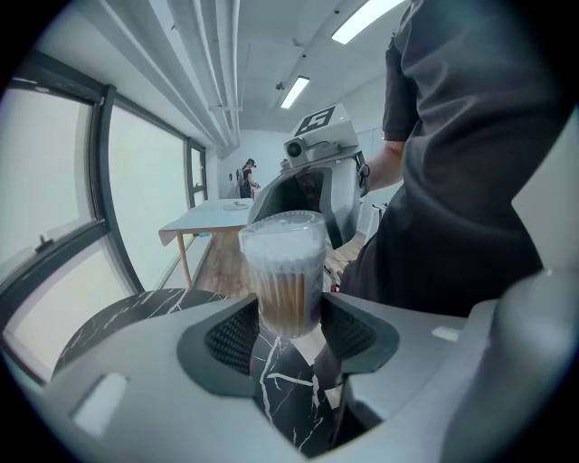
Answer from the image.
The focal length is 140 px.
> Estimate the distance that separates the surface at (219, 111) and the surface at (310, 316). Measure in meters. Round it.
Roughly 2.27 m.
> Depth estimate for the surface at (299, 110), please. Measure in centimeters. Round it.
Roughly 353 cm.
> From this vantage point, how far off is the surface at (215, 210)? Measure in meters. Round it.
Roughly 1.41 m.
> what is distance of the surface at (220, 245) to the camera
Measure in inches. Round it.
Roughly 88 in.
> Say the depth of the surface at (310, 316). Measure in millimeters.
Roughly 95 mm.
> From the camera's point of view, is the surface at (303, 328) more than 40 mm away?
Yes.
